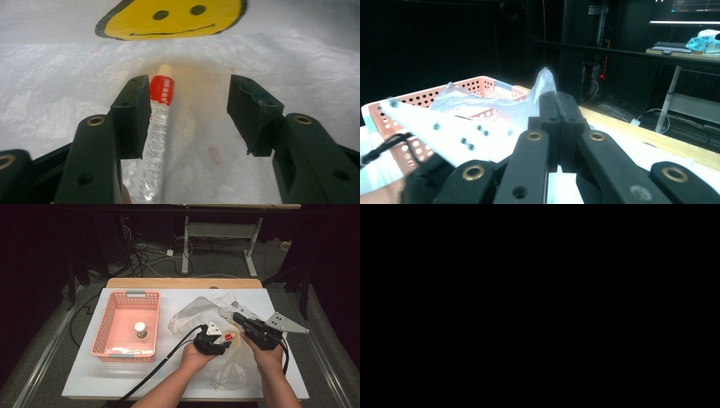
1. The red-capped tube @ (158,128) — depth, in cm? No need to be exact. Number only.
14
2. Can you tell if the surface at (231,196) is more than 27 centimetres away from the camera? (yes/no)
No.
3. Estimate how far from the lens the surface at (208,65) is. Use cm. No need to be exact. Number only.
20
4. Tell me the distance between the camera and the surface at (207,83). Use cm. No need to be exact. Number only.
19
